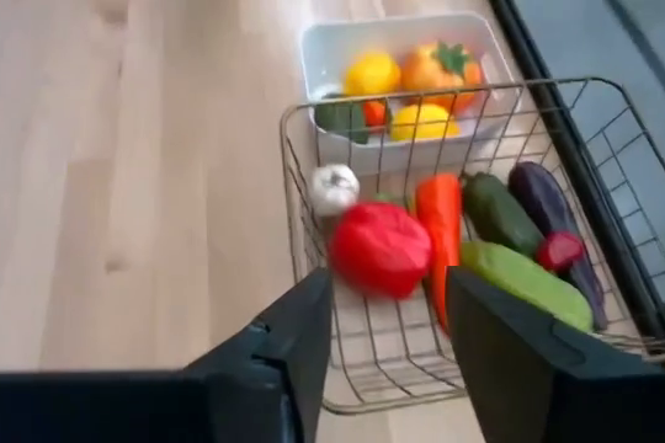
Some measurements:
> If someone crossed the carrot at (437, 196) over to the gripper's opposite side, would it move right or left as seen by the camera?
left
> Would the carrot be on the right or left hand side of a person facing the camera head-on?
left
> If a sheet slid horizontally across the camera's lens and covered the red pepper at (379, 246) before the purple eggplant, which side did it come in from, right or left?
left
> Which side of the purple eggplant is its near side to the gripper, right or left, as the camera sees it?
left
